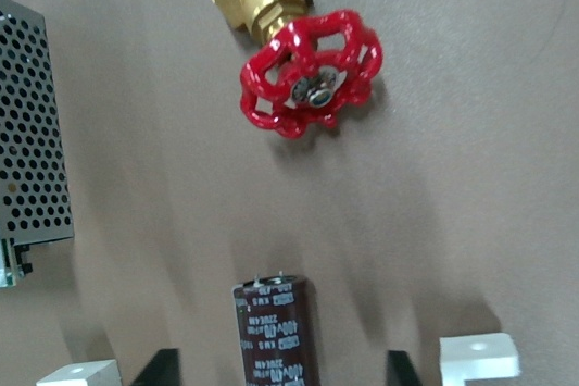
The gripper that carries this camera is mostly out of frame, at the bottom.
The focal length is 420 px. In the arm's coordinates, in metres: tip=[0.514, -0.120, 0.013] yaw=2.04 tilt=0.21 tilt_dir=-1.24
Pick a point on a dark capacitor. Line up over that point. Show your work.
Dark capacitor: pixel (274, 340)
Going straight down, the gripper lands at: (282, 379)
Error right in the image ≈ 0.000 m
Error up in the image ≈ 0.018 m
Image right, in the arm's axes = (cos(yaw), sin(yaw)) = (cos(2.04), sin(2.04)) = (-0.452, 0.892)
Image up, in the arm's axes = (-sin(yaw), cos(yaw)) = (-0.892, -0.452)
Move = error right × image right + error up × image up = 0.000 × (-0.452, 0.892) + 0.018 × (-0.892, -0.452) = (-0.016, -0.008) m
Goal = tip + move = (0.514, -0.120) + (-0.016, -0.008) = (0.498, -0.128) m
Length of the move = √((-0.016)² + (-0.008)²) = 0.018 m
Already lined up (within 0.02 m)? 0.018 < 0.02, so yes
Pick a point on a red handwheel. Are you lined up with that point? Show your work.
Red handwheel: pixel (312, 73)
Going straight down, the gripper lands at: (282, 379)
Error right in the image ≈ 0.020 m
Error up in the image ≈ 0.108 m
Image right, in the arm's axes = (cos(yaw), sin(yaw)) = (cos(2.04), sin(2.04)) = (-0.452, 0.892)
Image up, in the arm's axes = (-sin(yaw), cos(yaw)) = (-0.892, -0.452)
Move = error right × image right + error up × image up = 0.020 × (-0.452, 0.892) + 0.108 × (-0.892, -0.452) = (-0.105, -0.031) m
Goal = tip + move = (0.514, -0.120) + (-0.105, -0.031) = (0.409, -0.151) m
Length of the move = √((-0.105)² + (-0.031)²) = 0.109 m
Lined up (within 0.02 m)? 0.109 ≥ 0.02, so no
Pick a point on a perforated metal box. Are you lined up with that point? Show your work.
Perforated metal box: pixel (13, 161)
Going straight down, the gripper lands at: (282, 379)
Error right in the image ≈ -0.114 m
Error up in the image ≈ 0.088 m
Image right, in the arm's axes = (cos(yaw), sin(yaw)) = (cos(2.04), sin(2.04)) = (-0.452, 0.892)
Image up, in the arm's axes = (-sin(yaw), cos(yaw)) = (-0.892, -0.452)
Move = error right × image right + error up × image up = -0.114 × (-0.452, 0.892) + 0.088 × (-0.892, -0.452) = (-0.027, -0.141) m
Goal = tip + move = (0.514, -0.120) + (-0.027, -0.141) = (0.487, -0.261) m
Length of the move = √((-0.027)² + (-0.141)²) = 0.144 m
Lined up (within 0.02 m)? 0.144 ≥ 0.02, so no
